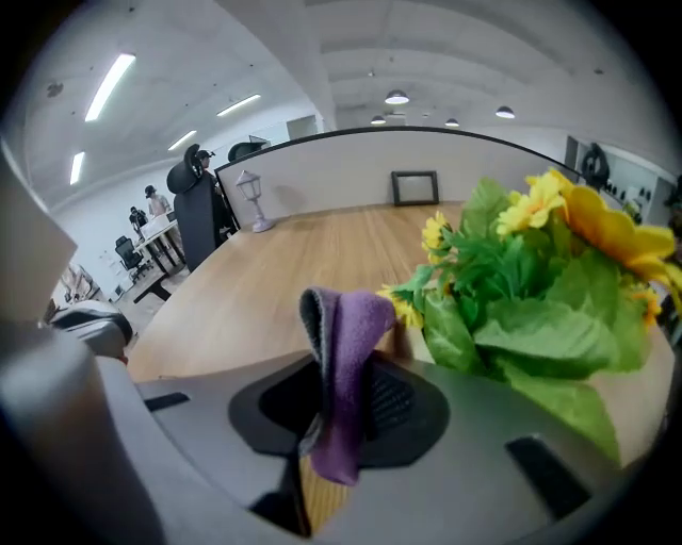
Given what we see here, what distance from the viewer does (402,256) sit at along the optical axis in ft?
0.879

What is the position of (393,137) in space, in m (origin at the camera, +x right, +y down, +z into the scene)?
(0.159, -0.397, 0.393)

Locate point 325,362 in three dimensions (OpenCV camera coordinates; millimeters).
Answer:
(-8, 48, 75)

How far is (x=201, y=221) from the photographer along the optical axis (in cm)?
53.3

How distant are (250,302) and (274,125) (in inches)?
213.42

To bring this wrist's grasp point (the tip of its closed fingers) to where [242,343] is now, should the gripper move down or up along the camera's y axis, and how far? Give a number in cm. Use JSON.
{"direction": "down", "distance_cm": 4.0}

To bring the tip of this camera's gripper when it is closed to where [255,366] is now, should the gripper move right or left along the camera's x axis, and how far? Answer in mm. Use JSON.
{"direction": "left", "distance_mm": 38}

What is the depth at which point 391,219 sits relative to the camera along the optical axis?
0.403 m

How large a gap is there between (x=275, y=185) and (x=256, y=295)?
429 mm

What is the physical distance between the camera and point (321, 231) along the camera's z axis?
39.9cm

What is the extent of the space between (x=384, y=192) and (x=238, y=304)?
20.33 inches

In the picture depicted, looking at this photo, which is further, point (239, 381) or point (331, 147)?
point (331, 147)

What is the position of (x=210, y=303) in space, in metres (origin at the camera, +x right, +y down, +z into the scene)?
(-0.231, 0.063, 0.233)

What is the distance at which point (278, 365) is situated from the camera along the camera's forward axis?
7.4 centimetres

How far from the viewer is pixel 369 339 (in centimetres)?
8.0

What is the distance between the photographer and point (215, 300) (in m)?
0.239

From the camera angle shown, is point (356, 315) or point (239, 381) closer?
point (239, 381)

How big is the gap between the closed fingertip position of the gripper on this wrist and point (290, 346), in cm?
8.1

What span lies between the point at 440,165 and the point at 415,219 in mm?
255

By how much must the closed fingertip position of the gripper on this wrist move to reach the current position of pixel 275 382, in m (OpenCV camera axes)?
(-0.021, -0.004, -0.049)

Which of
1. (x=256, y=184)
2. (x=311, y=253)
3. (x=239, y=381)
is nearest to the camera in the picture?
(x=239, y=381)

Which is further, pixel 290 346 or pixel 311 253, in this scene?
pixel 311 253

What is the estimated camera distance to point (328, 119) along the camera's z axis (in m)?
3.792

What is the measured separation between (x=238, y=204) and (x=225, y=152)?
18.139ft

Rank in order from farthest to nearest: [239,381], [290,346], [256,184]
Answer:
[256,184], [290,346], [239,381]

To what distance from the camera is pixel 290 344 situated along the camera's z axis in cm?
16.4

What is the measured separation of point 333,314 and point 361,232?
0.990 feet
